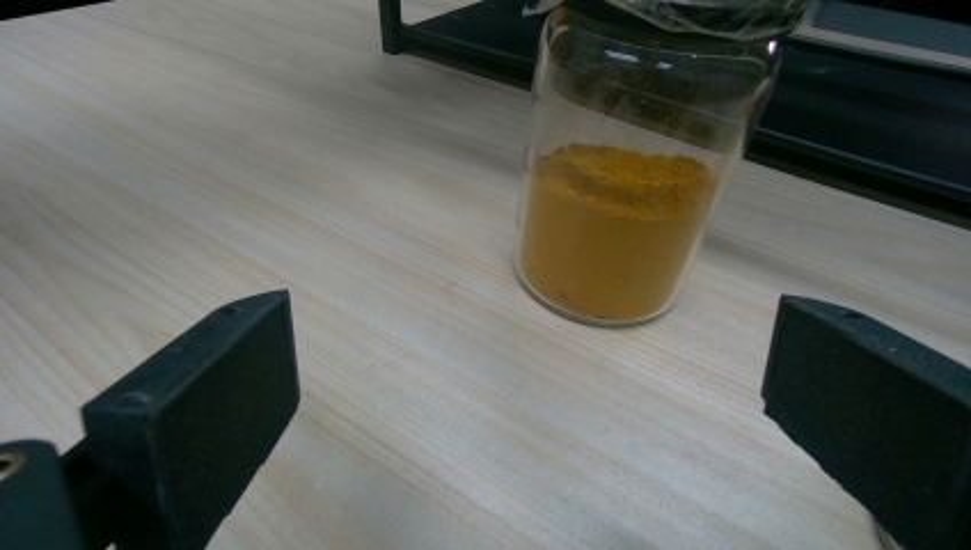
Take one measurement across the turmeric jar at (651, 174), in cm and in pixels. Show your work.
Real span ~ 5.2 cm
Edges: (531, 148), (720, 190)
Span in pixels = sqrt((720 - 531)**2 + (190 - 148)**2) = 194 px
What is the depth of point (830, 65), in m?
0.330
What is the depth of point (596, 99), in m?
0.117
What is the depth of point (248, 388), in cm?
6.9
